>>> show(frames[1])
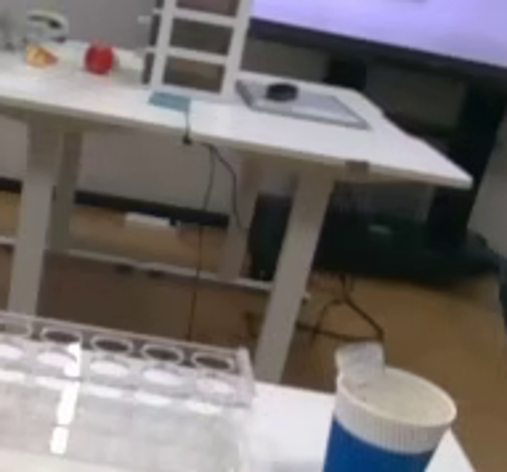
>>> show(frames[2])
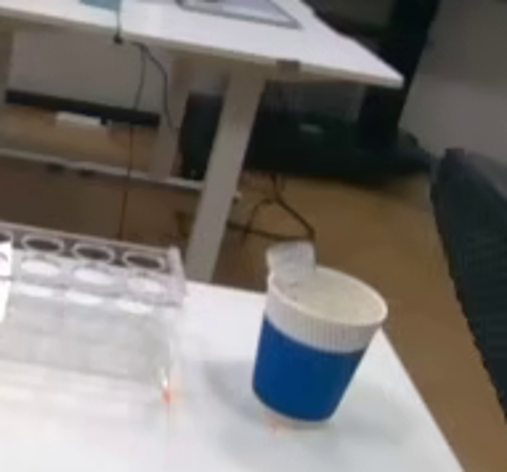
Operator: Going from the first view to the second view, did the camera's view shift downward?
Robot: Yes
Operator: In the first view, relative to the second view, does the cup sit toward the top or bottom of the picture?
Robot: Bottom
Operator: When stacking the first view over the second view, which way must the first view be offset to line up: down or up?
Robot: Up
